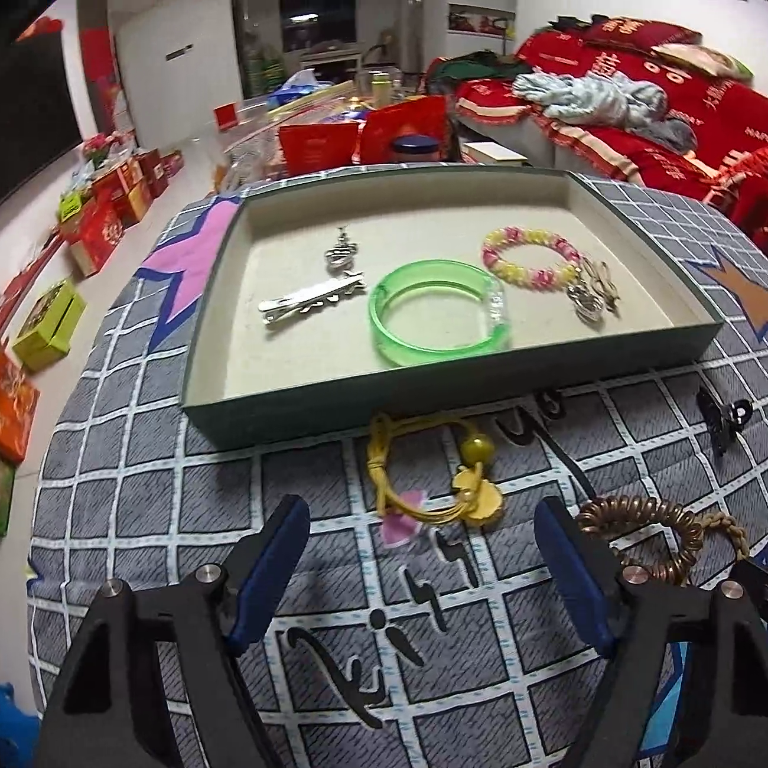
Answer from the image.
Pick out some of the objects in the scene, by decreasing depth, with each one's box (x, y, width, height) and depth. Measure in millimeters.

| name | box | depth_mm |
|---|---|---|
| red gift bag | [360, 96, 89, 69] | 574 |
| red gift bag | [279, 122, 80, 55] | 525 |
| pink yellow beaded bracelet | [481, 226, 99, 65] | 229 |
| small silver charm | [325, 227, 33, 45] | 221 |
| green bracelet | [369, 259, 140, 107] | 199 |
| silver hair clip | [258, 272, 108, 54] | 197 |
| small silver charm | [567, 278, 36, 46] | 196 |
| black hair claw clip | [697, 387, 56, 71] | 143 |
| yellow hair tie | [367, 414, 136, 112] | 135 |
| brown spiral hair tie | [576, 496, 173, 89] | 128 |

